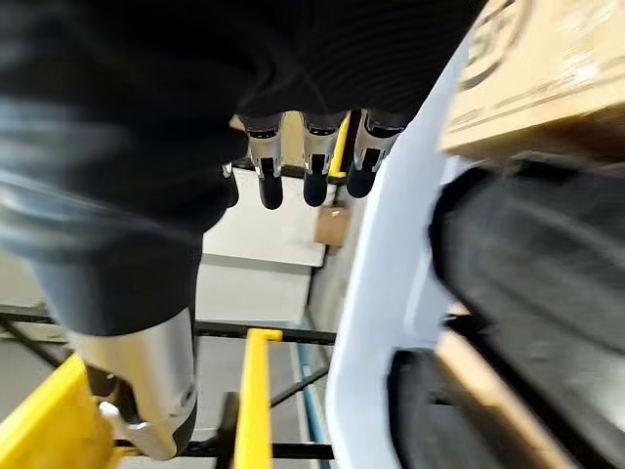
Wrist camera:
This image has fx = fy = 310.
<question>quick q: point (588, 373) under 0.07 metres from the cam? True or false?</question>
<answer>False.</answer>
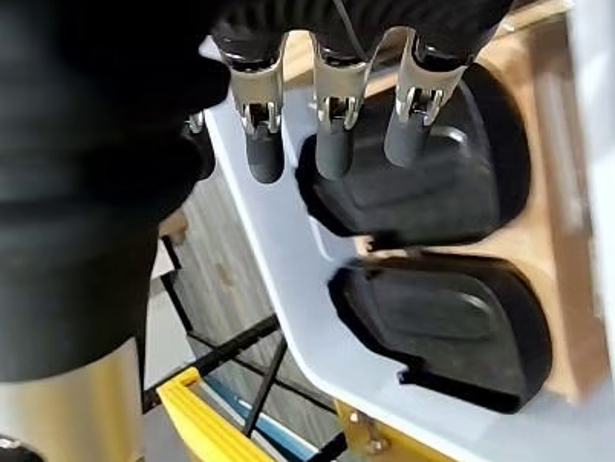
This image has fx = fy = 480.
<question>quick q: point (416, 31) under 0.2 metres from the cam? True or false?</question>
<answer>True.</answer>
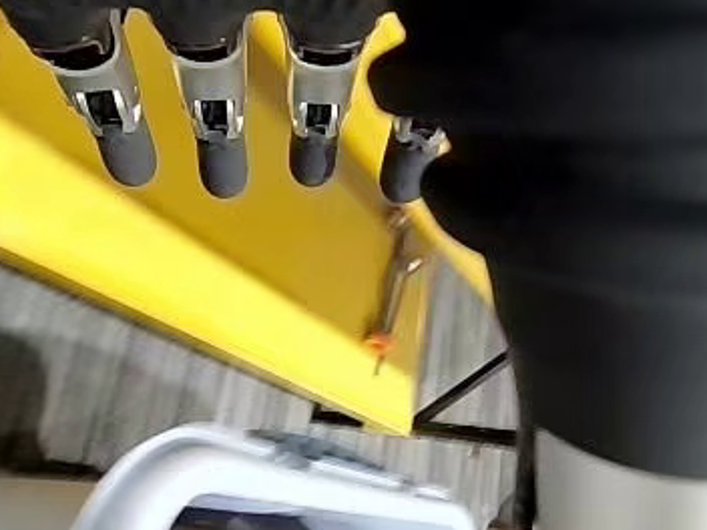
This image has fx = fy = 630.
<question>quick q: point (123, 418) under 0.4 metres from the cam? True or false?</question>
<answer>False.</answer>
